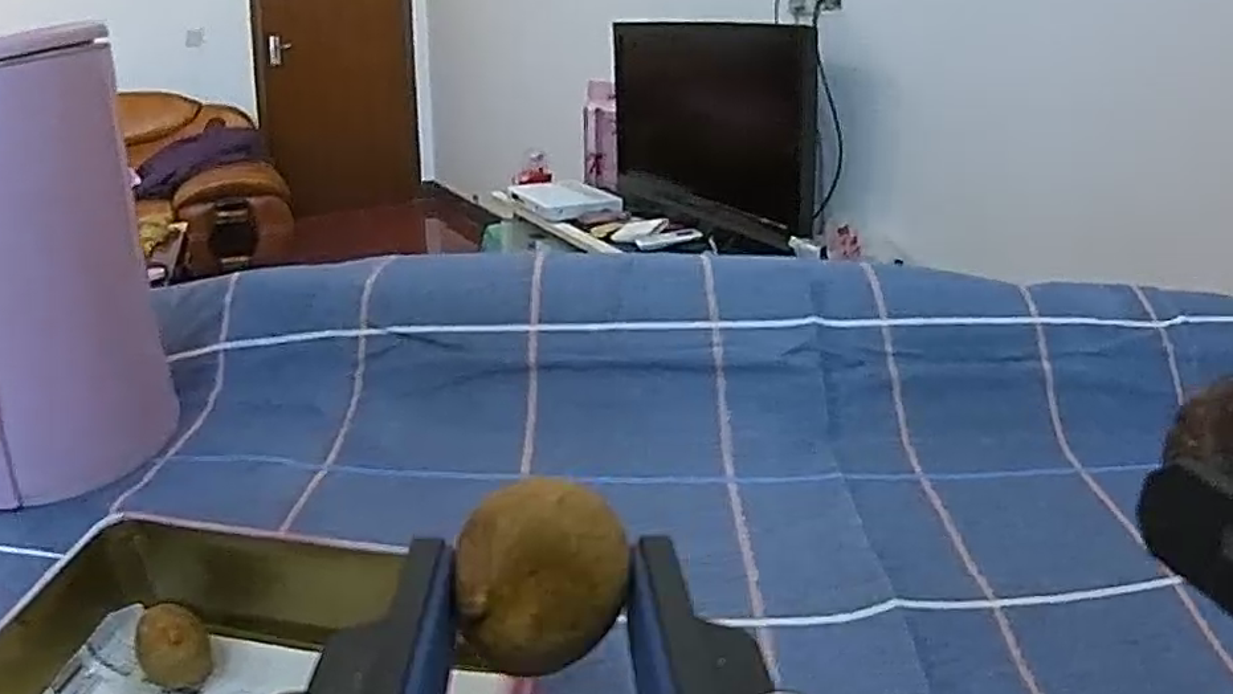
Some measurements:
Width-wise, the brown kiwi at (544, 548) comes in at 24 mm.
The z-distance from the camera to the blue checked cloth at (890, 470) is 335 mm.
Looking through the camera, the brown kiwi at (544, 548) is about 108 mm away.
